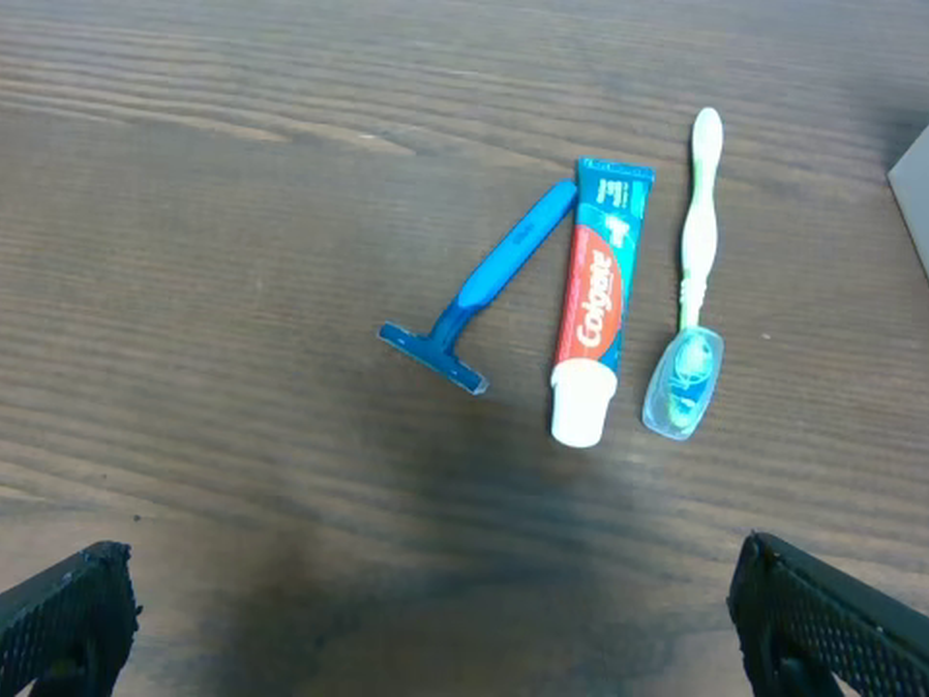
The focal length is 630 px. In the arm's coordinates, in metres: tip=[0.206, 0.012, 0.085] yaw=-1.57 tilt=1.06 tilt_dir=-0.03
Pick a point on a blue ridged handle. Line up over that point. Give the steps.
Blue ridged handle: pixel (500, 268)
Spot straight below the gripper: (398, 665)
Gap right in the image: about 0.034 m
Gap up in the image: about 0.134 m
Image right, in the arm's axes = (cos(yaw), sin(yaw)) = (cos(-1.57), sin(-1.57)) = (0.001, -1.000)
Image up, in the arm's axes = (-sin(yaw), cos(yaw)) = (1.000, 0.001)
Move = gap right * image right + gap up * image up = 0.034 * (0.001, -1.000) + 0.134 * (1.000, 0.001) = (0.134, -0.034) m
Target = tip + move = (0.206, 0.012) + (0.134, -0.034) = (0.340, -0.022) m
Length of the move = sqrt(0.134^2 + (-0.034)^2) = 0.138 m
Lined up already (within 0.02 m)? 0.138 >= 0.02, so no
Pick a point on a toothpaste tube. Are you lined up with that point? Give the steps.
Toothpaste tube: pixel (616, 184)
Spot straight below the gripper: (398, 665)
Gap right in the image: about 0.088 m
Gap up in the image: about 0.187 m
Image right, in the arm's axes = (cos(yaw), sin(yaw)) = (cos(-1.57), sin(-1.57)) = (0.001, -1.000)
Image up, in the arm's axes = (-sin(yaw), cos(yaw)) = (1.000, 0.001)
Move = gap right * image right + gap up * image up = 0.088 * (0.001, -1.000) + 0.187 * (1.000, 0.001) = (0.187, -0.088) m
Target = tip + move = (0.206, 0.012) + (0.187, -0.088) = (0.393, -0.076) m
Length of the move = sqrt(0.187^2 + (-0.088)^2) = 0.207 m
Lined up (within 0.02 m)? 0.207 >= 0.02, so no
